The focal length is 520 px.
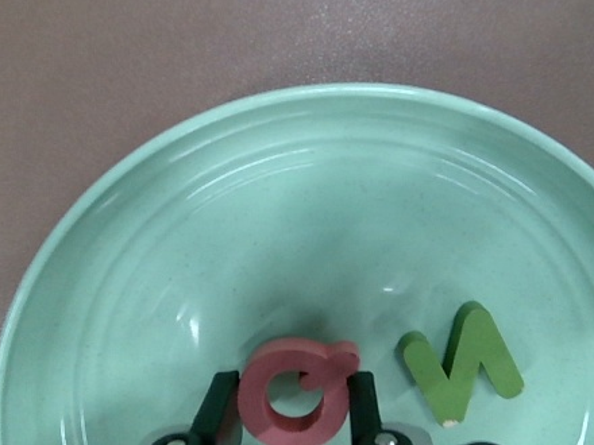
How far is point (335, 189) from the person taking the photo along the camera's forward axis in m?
0.154

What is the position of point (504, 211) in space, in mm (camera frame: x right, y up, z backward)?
(61, 3, -149)

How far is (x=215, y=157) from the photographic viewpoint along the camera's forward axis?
145mm

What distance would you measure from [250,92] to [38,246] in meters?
0.082

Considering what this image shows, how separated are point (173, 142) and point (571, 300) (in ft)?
0.405

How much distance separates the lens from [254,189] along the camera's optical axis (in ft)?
0.508

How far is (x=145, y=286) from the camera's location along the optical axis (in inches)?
6.38

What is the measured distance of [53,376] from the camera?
0.158 meters

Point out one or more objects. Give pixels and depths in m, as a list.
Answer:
- red round letter [294,394]: 0.165 m

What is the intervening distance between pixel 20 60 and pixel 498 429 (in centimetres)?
18.6

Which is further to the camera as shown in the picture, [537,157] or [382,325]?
[382,325]

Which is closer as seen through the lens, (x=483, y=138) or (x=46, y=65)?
(x=483, y=138)

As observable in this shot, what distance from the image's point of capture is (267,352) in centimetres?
14.9

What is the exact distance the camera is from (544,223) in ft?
0.482

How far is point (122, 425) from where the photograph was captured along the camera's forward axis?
17.0 cm

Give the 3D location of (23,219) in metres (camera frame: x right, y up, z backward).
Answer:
(-0.084, 0.001, -0.166)
